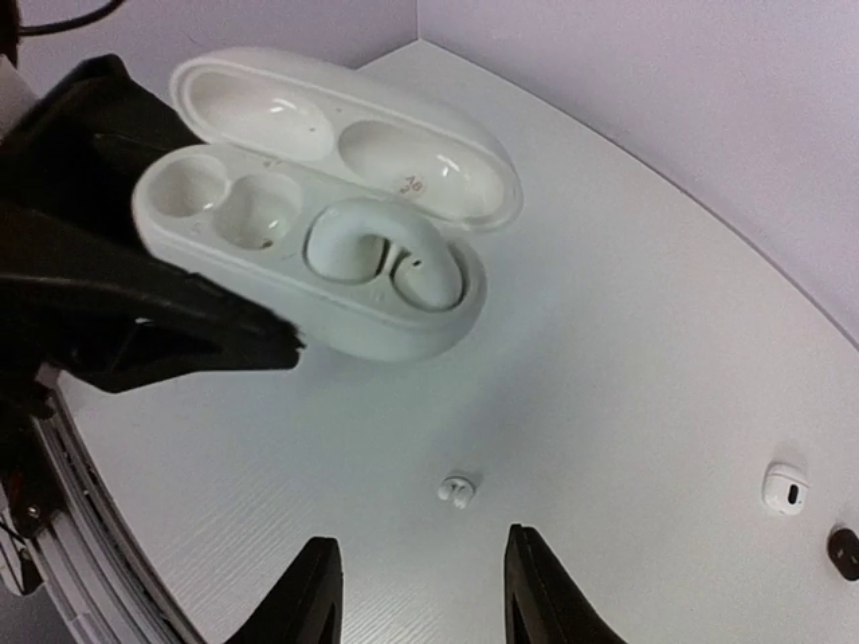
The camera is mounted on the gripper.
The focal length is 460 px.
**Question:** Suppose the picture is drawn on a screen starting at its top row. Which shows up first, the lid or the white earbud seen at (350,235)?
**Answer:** the lid

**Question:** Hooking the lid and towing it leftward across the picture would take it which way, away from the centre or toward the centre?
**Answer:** away from the centre

